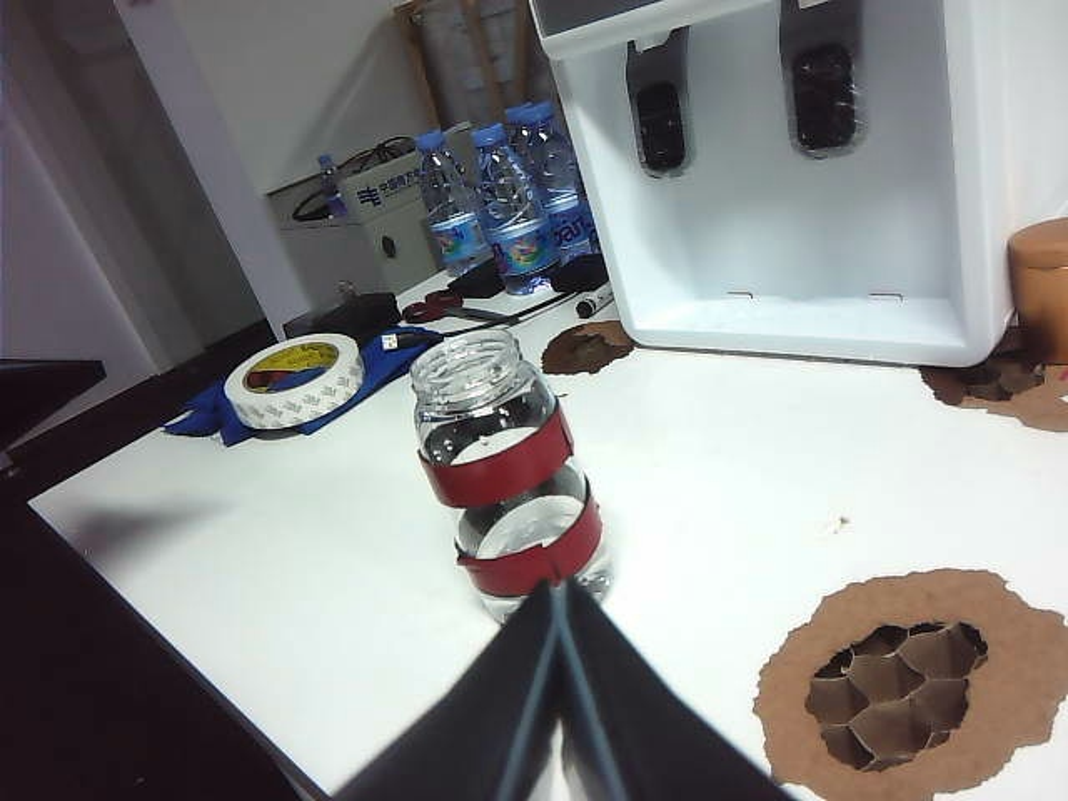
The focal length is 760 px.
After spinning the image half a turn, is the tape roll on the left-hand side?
No.
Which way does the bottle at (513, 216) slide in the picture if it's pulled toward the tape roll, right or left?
Left.
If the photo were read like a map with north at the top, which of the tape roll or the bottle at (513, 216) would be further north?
The bottle.
